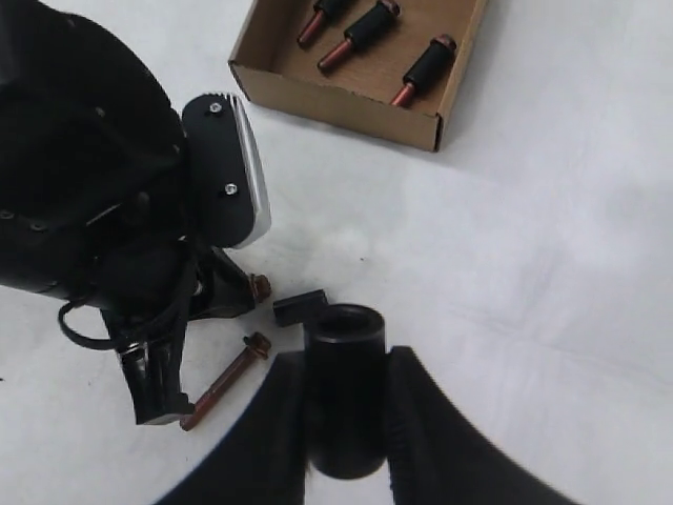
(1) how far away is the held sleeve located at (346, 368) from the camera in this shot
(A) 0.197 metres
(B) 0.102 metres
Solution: (B) 0.102 metres
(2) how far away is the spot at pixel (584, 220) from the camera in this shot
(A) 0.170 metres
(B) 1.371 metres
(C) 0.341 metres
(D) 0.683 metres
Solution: (C) 0.341 metres
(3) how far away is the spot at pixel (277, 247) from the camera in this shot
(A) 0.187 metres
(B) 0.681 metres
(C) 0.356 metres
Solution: (C) 0.356 metres
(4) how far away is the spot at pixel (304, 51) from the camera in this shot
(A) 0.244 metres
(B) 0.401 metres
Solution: (B) 0.401 metres
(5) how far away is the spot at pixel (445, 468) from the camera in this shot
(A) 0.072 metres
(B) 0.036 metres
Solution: (A) 0.072 metres
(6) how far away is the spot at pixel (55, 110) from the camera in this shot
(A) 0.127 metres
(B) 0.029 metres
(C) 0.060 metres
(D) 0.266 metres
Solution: (A) 0.127 metres
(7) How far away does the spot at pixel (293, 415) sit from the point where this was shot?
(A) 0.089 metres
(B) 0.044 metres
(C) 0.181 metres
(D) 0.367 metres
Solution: (A) 0.089 metres
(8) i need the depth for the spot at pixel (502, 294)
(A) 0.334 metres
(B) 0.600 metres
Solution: (A) 0.334 metres
